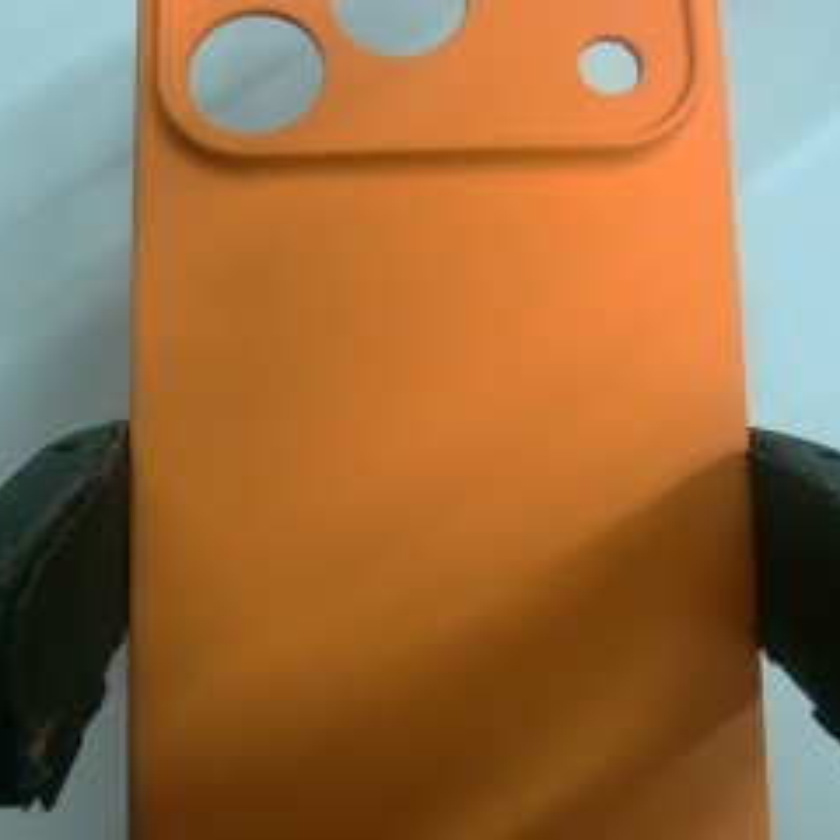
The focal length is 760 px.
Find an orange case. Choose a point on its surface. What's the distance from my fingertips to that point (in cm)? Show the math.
Where the fingertips would meet: pixel (432, 470), depth ~ 11.4 cm
Orange case: pixel (446, 659), depth ~ 8.1 cm
Forward = object depth - fingertip depth = 8.1 - 11.4 = -3.3 cm
Right of the fingertips ~ -0.1 cm
Down from the fingertips ~ 1.8 cm
Total distance = sqrt(forward**2 + right**2 + down**2) = sqrt((-3.3)**2 + (-0.1)**2 + 1.8**2) = 3.8 cm
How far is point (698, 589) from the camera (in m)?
0.08
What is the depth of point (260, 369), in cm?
8.3
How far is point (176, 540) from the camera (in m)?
0.08
